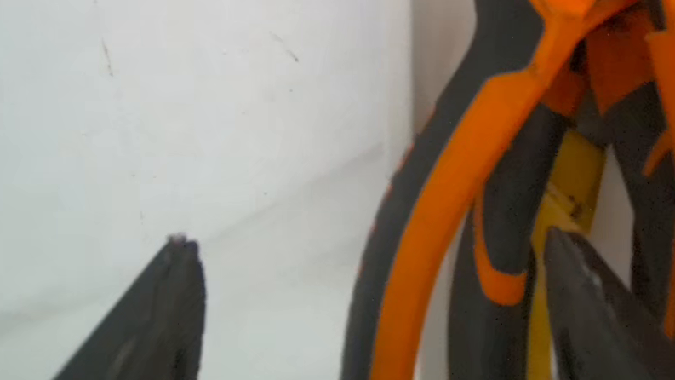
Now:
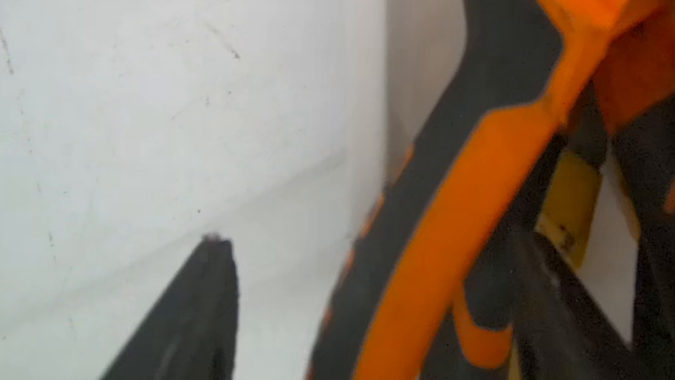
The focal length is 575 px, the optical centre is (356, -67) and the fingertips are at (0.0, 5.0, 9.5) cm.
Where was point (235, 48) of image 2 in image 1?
[295, 52]
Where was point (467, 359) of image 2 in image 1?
[487, 297]
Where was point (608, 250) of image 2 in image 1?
[611, 217]
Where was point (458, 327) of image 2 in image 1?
[478, 270]
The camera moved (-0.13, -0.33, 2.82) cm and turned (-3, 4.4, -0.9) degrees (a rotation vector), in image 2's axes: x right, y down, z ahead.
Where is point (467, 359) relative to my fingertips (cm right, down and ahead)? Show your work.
Same point in image 1: (487, 297)
Lens distortion: small
Corrected for the turn = (487, 297) rotated by (3, -4.4, 0.9) degrees = (433, 253)
Shift in y = 253 − 359 = -106 px
Pixels from centre = 253 − (-67) = 320 px
Depth = (focal length × move down − pixels from centre × move ahead) ÷ shift = (575 × (-0.33) − 320 × 2.82) ÷ (-106) = (-189.75 − 902.4) ÷ (-106) = -1092.15 ÷ (-106) = 10.3 cm
Right of the camera ≈ 2.0 cm
Down from the camera ≈ 7.2 cm
From the fingertips = (right, down, depth) − fingertips = (2.0, 7.2, 10.3) − (0.0, 5.0, 9.5) = (2.0, 2.2, 0.8) cm
Between the fingers? no
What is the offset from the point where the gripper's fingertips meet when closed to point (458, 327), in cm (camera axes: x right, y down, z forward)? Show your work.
Same point in image 1: (478, 270)
Lens distortion: small
Corrected for the turn = (478, 270) rotated by (3, -4.4, 0.9) degrees = (425, 228)
Shift in y = 228 − 327 = -99 px
Pixels from centre = 228 − (-67) = 295 px
Depth = (focal length × move down − pixels from centre × move ahead) ÷ shift = (575 × (-0.33) − 295 × 2.82) ÷ (-99) = (-189.75 − 831.9) ÷ (-99) = -1021.65 ÷ (-99) = 10.3 cm
Right of the camera ≈ 1.8 cm
Down from the camera ≈ 6.6 cm
From the fingertips = (right, down, depth) − fingertips = (1.8, 6.6, 10.3) − (0.0, 5.0, 9.5) = (1.8, 1.6, 0.8) cm
Between the fingers? maybe
